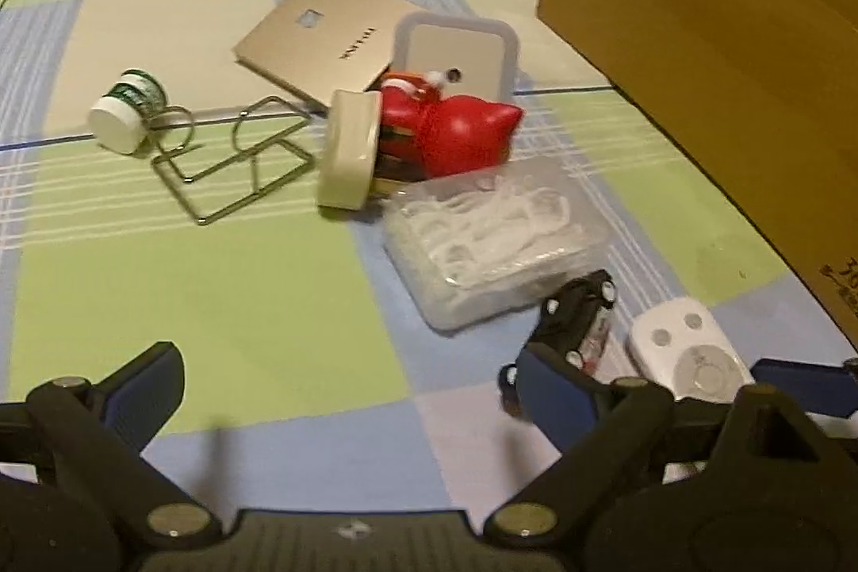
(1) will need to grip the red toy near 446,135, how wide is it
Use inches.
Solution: 1.4 inches
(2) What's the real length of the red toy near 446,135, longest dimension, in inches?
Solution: 2.4 inches
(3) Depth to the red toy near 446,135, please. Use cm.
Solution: 25.4 centimeters
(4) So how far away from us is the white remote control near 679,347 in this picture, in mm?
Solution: 201 millimeters
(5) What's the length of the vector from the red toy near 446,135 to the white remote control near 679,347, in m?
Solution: 0.133 meters
